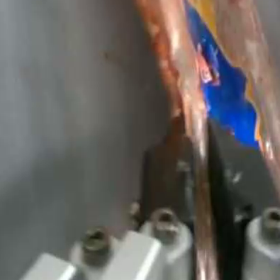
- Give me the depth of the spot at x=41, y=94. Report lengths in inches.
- 4.8 in
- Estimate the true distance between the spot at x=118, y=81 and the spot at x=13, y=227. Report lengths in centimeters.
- 6.7 cm
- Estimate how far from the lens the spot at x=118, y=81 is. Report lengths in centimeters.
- 15.1 cm
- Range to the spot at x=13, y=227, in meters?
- 0.103 m
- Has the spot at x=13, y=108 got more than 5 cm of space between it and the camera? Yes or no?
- yes
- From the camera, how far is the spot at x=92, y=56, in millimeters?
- 144 mm
